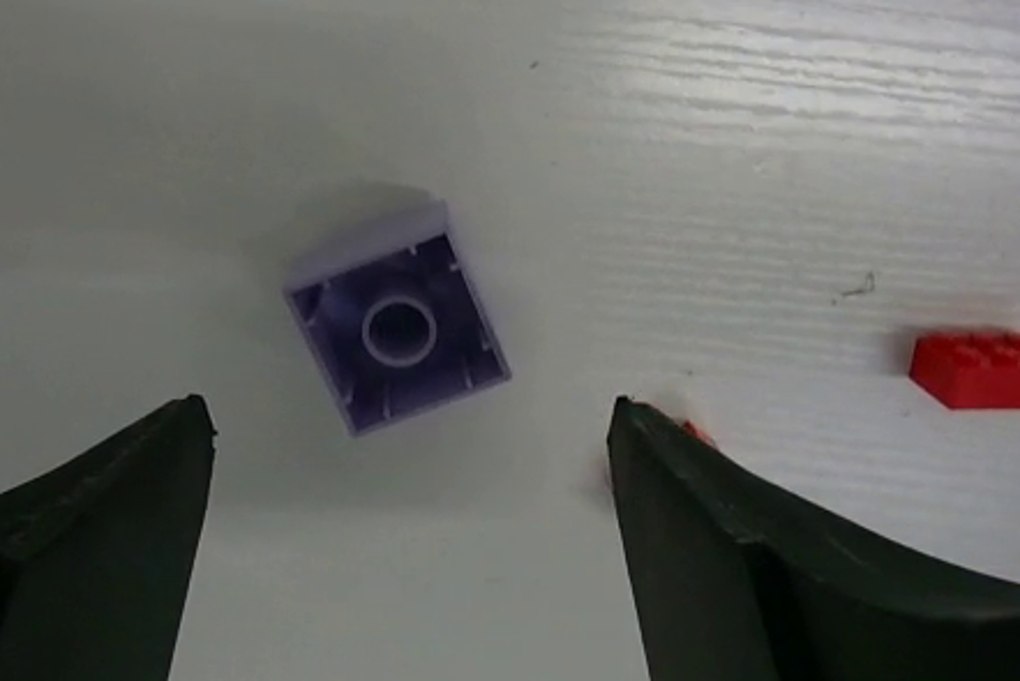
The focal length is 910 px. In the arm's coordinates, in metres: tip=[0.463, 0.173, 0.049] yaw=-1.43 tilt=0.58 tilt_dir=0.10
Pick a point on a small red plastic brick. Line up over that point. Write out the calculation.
Small red plastic brick: at (970, 370)
Spot straight below the gripper: (407, 388)
Error right in the image ≈ 0.111 m
Error up in the image ≈ -0.003 m
Image right, in the arm's axes = (cos(yaw), sin(yaw)) = (cos(-1.43), sin(-1.43)) = (0.140, -0.990)
Image up, in the arm's axes = (-sin(yaw), cos(yaw)) = (0.990, 0.140)
Move = error right × image right + error up × image up = 0.111 × (0.140, -0.990) + (-0.003) × (0.990, 0.140) = (0.013, -0.110) m
New position = tip + move = (0.463, 0.173) + (0.013, -0.110) = (0.476, 0.063) m
Length of the move = √(0.013² + (-0.110)²) = 0.111 m
Lined up before the move (within 0.02 m)? 0.111 ≥ 0.02, so no
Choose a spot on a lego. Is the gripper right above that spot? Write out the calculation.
Lego: at (384, 301)
Spot straight below the gripper: (407, 388)
Error right in the image ≈ -0.004 m
Error up in the image ≈ 0.018 m
Image right, in the arm's axes = (cos(yaw), sin(yaw)) = (cos(-1.43), sin(-1.43)) = (0.140, -0.990)
Image up, in the arm's axes = (-sin(yaw), cos(yaw)) = (0.990, 0.140)
Move = error right × image right + error up × image up = -0.004 × (0.140, -0.990) + 0.018 × (0.990, 0.140) = (0.017, 0.006) m
New position = tip + move = (0.463, 0.173) + (0.017, 0.006) = (0.480, 0.179) m
Length of the move = √(0.017² + 0.006²) = 0.018 m
Lined up (within 0.02 m)? 0.018 < 0.02, so yes
